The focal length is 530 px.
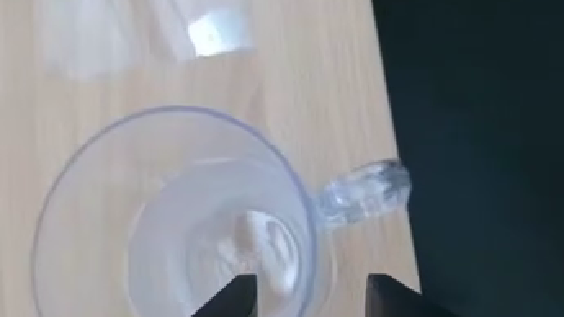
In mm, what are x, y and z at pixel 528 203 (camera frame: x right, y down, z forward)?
(147, 27, 319)

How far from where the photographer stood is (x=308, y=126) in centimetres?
20.7

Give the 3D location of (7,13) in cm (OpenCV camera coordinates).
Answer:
(-12.8, -6.7, 24.9)

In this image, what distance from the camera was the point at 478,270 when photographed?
31.6 centimetres

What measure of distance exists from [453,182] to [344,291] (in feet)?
0.550

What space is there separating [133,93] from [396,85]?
0.617 ft

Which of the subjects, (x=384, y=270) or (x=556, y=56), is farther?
(x=556, y=56)

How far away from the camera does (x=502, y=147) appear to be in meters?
0.329

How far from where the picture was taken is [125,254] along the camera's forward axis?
208 millimetres

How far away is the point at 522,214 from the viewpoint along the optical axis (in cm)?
31.8

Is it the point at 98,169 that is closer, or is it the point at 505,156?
the point at 98,169

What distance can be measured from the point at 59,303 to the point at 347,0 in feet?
0.555

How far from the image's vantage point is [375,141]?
0.658ft

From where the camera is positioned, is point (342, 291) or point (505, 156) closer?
point (342, 291)

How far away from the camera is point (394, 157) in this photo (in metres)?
0.198

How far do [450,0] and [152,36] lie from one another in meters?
0.214

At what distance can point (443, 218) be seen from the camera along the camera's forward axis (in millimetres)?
327

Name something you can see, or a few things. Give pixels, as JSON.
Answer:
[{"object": "small clear cup", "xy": [180, 245]}]
